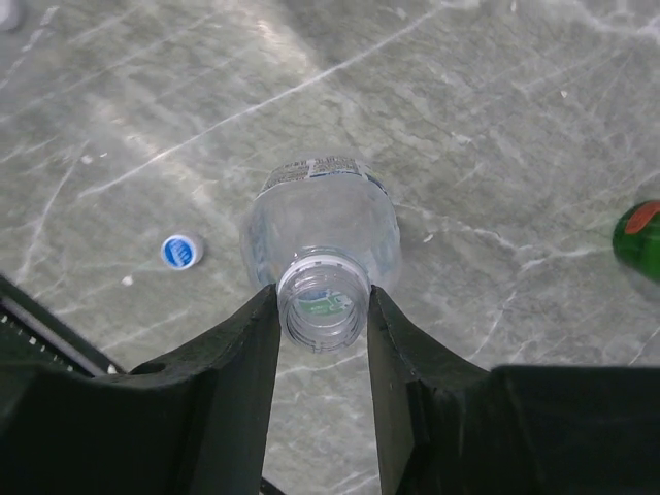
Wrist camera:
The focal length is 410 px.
the surface at (601, 161) observed depth ... 326 mm
the surface at (331, 119) camera distance ... 322 mm
more remote of the surface at (561, 59) and the surface at (581, 336) ... The surface at (581, 336)
the surface at (454, 43) distance to camera ... 309 mm
dist the surface at (223, 90) to the surface at (581, 336) ... 372 mm
viewer distance to the surface at (17, 185) ... 338 mm
camera-to-surface at (223, 90) distance ... 319 mm
